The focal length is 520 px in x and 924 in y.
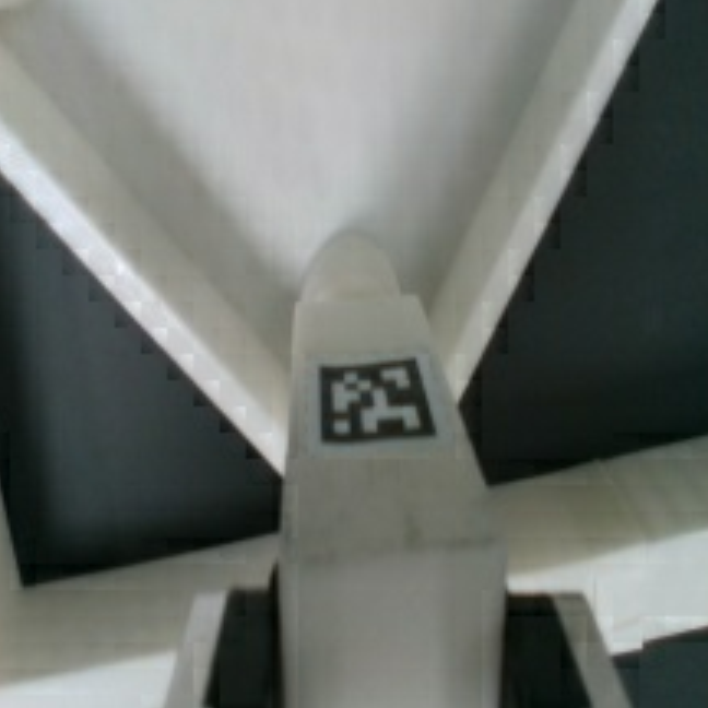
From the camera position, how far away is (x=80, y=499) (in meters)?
0.175

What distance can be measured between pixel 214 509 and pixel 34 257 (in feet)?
0.232

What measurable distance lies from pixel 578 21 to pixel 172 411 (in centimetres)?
13.8

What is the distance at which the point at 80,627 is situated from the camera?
0.166 m

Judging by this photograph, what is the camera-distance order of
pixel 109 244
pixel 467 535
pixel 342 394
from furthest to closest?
pixel 109 244, pixel 342 394, pixel 467 535

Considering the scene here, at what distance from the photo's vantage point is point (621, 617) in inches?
6.20

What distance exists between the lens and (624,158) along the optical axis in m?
0.159

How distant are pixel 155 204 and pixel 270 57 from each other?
42mm

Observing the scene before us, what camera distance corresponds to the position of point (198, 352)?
0.442 ft

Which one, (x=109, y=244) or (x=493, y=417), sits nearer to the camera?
(x=109, y=244)

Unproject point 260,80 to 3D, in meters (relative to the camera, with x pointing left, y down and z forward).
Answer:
(0.027, -0.044, 0.147)

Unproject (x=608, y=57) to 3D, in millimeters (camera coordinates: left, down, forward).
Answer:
(-60, -39, 122)

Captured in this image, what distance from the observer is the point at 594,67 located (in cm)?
12.2

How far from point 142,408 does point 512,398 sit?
0.123 meters

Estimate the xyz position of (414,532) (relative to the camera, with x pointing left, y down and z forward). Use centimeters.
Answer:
(-0.7, 1.2, 6.4)

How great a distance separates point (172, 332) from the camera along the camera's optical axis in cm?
13.3

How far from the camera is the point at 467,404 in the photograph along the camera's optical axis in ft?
0.573

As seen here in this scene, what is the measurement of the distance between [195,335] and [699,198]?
155mm

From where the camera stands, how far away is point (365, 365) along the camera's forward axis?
0.102 meters

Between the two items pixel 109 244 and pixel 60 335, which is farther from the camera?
pixel 60 335

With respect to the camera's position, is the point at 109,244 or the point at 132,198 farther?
the point at 132,198

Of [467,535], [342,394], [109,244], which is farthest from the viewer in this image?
[109,244]
